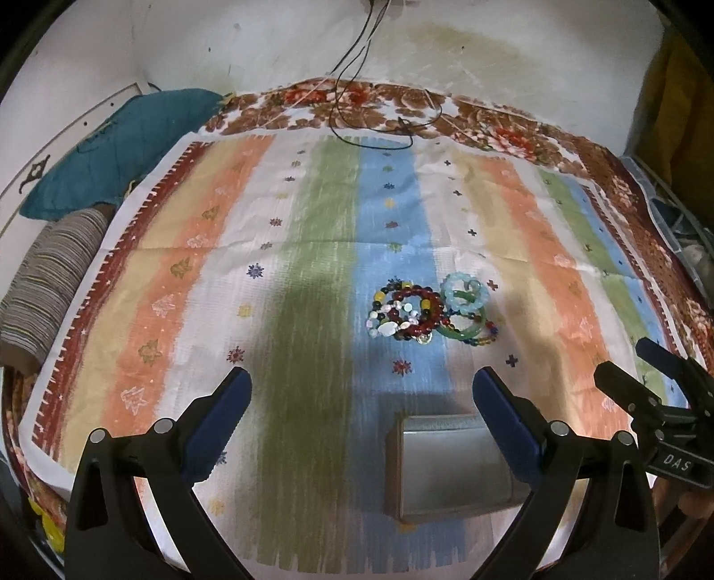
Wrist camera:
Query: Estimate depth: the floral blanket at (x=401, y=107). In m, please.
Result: 0.699 metres
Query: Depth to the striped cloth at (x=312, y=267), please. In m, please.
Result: 0.360 metres
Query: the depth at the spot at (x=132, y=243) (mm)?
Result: 369 millimetres
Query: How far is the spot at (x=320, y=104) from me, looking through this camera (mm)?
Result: 687 millimetres
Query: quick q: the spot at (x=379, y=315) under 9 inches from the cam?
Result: no
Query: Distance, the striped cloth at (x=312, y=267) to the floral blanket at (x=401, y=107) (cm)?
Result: 66.7 centimetres
